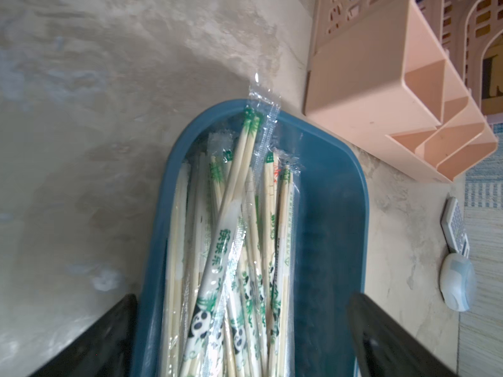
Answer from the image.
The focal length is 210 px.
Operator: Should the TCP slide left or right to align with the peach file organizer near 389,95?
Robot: right
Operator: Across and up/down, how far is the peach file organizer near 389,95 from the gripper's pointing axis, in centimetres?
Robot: 10.7 centimetres to the right, 7.2 centimetres up
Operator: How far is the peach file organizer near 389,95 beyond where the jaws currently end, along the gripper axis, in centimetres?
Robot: 10.9 centimetres
